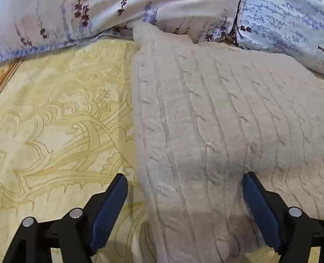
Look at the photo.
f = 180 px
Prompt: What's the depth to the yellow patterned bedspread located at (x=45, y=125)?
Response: 15 cm

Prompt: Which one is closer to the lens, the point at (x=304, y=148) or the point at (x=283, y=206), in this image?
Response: the point at (x=283, y=206)

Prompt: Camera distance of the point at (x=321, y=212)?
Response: 9 cm

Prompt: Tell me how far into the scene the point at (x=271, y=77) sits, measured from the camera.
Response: 14 cm

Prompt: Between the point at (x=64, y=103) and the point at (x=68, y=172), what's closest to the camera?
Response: the point at (x=68, y=172)

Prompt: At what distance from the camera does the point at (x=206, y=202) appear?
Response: 9 cm

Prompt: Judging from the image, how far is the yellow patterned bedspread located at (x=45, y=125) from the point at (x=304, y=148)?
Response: 23 cm

